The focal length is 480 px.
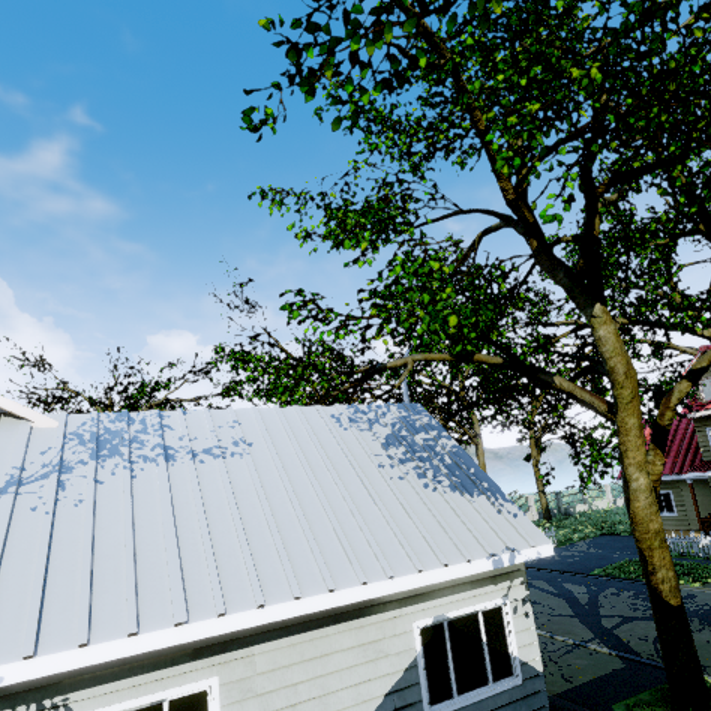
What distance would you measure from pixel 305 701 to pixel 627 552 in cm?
2252

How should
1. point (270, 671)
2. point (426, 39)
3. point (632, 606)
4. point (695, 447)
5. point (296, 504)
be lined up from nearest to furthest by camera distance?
point (426, 39) < point (270, 671) < point (296, 504) < point (632, 606) < point (695, 447)

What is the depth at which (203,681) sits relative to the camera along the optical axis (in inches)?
232

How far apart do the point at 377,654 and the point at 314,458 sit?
3547 millimetres

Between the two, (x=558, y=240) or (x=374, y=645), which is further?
(x=558, y=240)

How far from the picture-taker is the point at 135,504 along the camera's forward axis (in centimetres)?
716

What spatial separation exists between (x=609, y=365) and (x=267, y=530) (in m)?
7.34

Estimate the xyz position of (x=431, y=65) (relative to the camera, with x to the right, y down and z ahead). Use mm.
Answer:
(1503, -5694, 9905)

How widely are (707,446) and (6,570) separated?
28214 mm

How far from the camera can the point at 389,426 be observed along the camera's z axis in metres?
10.8

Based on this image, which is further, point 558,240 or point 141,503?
point 558,240

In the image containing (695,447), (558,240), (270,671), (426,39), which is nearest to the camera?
(426,39)

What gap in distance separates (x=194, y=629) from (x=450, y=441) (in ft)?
22.2

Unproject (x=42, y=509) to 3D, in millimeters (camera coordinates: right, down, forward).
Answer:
(-4445, 2209, 6730)

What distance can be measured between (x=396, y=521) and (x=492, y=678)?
9.99 ft

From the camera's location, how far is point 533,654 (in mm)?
8061

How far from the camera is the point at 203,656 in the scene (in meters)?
5.98

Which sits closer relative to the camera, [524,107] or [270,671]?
[270,671]

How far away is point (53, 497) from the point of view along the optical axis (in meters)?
6.90

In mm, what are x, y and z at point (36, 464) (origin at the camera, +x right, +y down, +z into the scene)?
(-5018, 1740, 7504)

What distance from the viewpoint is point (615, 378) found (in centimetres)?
952

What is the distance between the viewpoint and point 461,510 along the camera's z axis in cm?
865

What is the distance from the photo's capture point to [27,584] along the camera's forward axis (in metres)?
5.66
